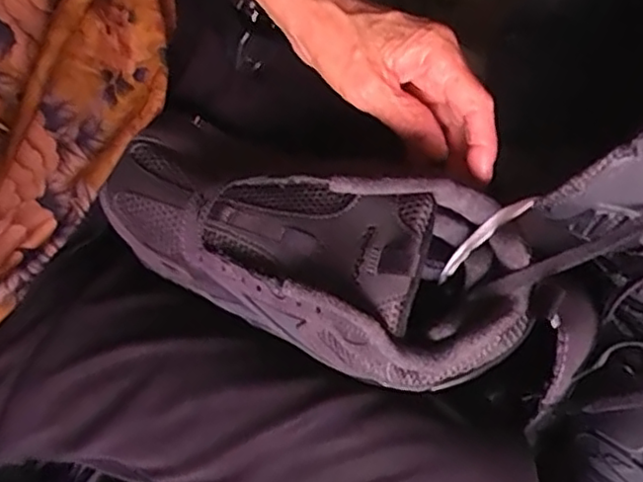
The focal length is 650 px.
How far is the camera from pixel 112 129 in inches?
14.43

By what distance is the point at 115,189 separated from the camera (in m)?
0.36

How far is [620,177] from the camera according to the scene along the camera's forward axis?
1.000ft

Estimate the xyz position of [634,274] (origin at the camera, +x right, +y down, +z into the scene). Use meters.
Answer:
(0.164, 0.017, 0.340)

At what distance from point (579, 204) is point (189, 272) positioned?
0.21m

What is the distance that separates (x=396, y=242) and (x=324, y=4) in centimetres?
13.9

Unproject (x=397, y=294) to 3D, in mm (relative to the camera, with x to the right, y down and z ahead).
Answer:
(35, 25, 304)

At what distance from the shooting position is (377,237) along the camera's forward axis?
1.031ft

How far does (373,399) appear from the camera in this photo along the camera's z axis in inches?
13.75

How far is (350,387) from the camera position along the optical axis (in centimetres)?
34.9

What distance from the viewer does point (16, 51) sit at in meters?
0.30

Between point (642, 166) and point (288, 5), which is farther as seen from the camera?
point (288, 5)

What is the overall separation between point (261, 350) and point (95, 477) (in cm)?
42.1

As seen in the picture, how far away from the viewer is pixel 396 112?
13.91 inches

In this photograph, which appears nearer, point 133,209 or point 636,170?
point 636,170

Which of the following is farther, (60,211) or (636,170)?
(60,211)

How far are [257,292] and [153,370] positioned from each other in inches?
3.10

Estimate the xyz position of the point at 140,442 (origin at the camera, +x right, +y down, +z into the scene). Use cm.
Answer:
(-10.0, 11.1, 36.1)

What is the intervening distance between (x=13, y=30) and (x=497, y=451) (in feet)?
1.05

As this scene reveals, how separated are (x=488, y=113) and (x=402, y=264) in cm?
10.7

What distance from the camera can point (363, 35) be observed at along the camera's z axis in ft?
1.13
